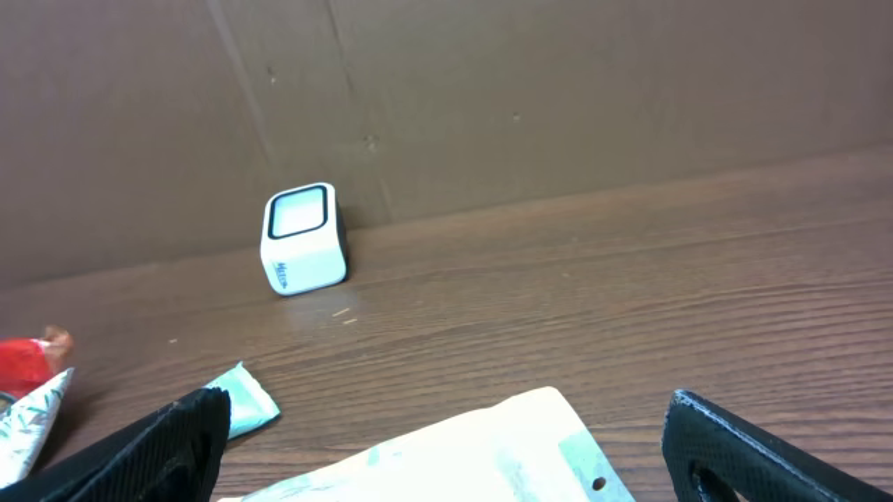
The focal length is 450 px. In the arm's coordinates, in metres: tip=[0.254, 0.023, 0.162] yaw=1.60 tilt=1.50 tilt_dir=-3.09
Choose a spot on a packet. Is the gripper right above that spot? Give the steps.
Packet: at (253, 406)
Spot straight below the gripper: below the picture
Gap right in the picture ≈ -0.188 m
Gap up in the picture ≈ 0.181 m
Picture right, in the arm's axes = (cos(yaw), sin(yaw)) = (cos(1.60), sin(1.60)) = (-0.029, 1.000)
Picture up, in the arm's axes = (-sin(yaw), cos(yaw)) = (-1.000, -0.029)
Move = gap right × picture right + gap up × picture up = -0.188 × (-0.029, 1.000) + 0.181 × (-1.000, -0.029) = (-0.176, -0.193) m
Target = tip + move = (0.254, 0.023) + (-0.176, -0.193) = (0.078, -0.170) m
Distance to move = √((-0.176)² + (-0.193)²) = 0.261 m
Lined up (within 0.02 m)? 0.261 ≥ 0.02, so no
